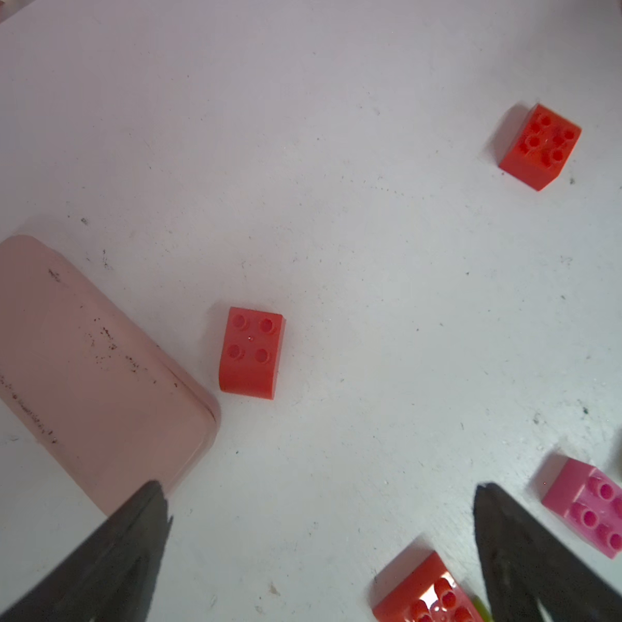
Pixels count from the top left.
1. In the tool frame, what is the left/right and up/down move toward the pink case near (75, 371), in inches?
Left: 5.0 inches, then down: 0.9 inches
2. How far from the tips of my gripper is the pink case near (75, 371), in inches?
6.2 inches
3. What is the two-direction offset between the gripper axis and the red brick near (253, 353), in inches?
Left: 1.4 inches, then down: 0.9 inches
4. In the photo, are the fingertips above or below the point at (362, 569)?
Above
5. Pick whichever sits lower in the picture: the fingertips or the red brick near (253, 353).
The fingertips
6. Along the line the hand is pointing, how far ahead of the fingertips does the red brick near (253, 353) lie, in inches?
4.1 inches
